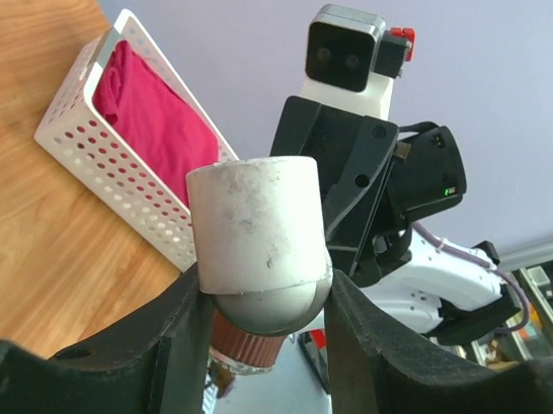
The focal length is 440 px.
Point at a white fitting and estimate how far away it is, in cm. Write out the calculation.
Pixel: (264, 262)
Edge pixels: (250, 160), (273, 334)
Span in pixels = sqrt((273 - 250)**2 + (334 - 160)**2) = 176 px
Real span ~ 4.6 cm
Depth = focal length * real span / span in pixels = 440 * 4.6 / 176 = 11.5 cm
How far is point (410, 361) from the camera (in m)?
0.07
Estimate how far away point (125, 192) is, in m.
0.48
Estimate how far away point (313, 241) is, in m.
0.12
